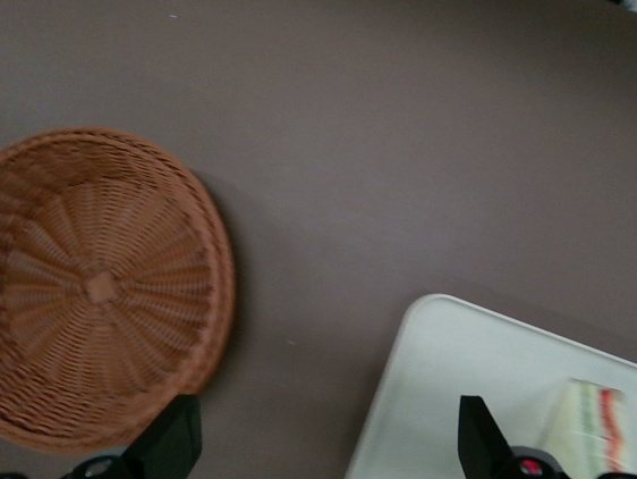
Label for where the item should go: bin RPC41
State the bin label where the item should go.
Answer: The item should go in bin RPC41.
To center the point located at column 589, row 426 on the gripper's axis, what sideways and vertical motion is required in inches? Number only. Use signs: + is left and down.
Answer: [-8.0, 4.8]
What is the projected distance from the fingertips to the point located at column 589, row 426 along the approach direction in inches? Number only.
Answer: 7.4
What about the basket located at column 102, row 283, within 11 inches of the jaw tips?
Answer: No
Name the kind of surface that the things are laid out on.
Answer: a plain grey-brown surface
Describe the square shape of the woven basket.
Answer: The woven basket is round, not square.
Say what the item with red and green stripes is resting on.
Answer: the white tray
